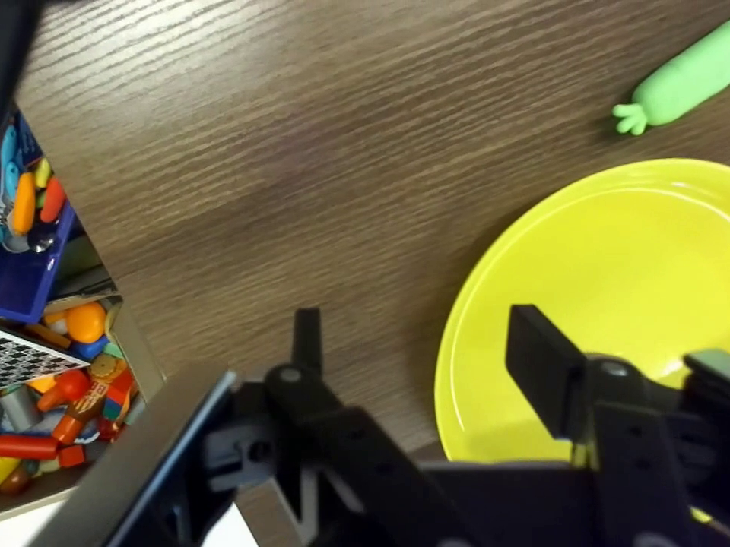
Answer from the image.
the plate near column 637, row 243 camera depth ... 26 cm
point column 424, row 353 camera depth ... 26 cm
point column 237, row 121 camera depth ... 22 cm
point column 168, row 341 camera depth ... 24 cm
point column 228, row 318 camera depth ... 24 cm
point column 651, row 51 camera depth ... 24 cm
